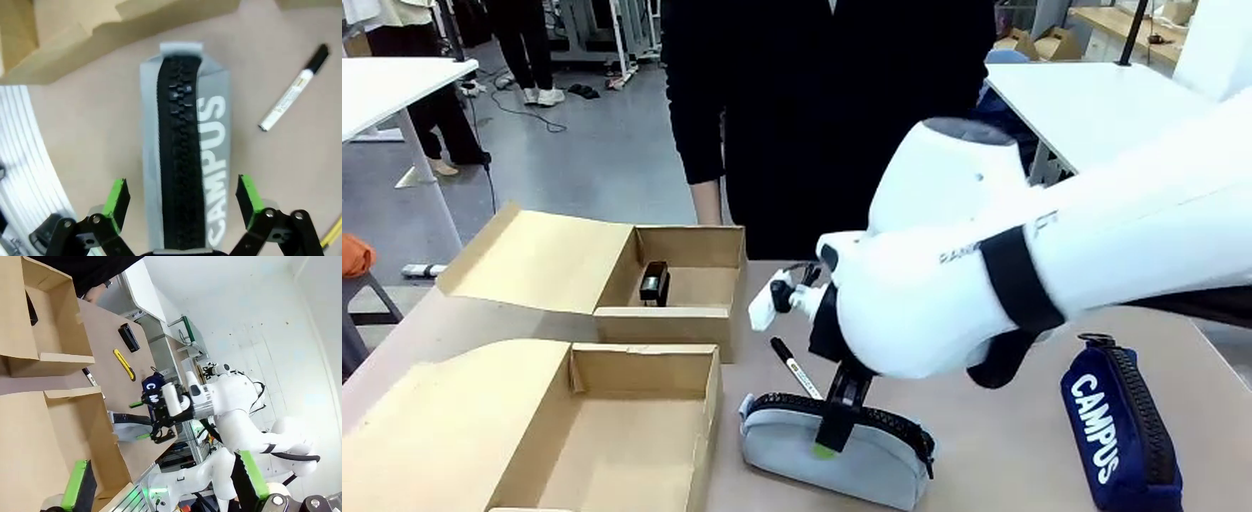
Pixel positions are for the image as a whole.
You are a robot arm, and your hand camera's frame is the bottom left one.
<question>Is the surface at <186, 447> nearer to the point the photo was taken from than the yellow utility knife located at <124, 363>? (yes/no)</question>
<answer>no</answer>
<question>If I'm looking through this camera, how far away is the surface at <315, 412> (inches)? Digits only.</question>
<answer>116.6</answer>
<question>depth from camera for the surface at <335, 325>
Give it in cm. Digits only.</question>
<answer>251.1</answer>
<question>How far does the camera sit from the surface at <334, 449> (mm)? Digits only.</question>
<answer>2855</answer>
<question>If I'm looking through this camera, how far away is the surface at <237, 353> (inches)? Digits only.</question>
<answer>130.5</answer>
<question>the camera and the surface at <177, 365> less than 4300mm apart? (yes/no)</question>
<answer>yes</answer>
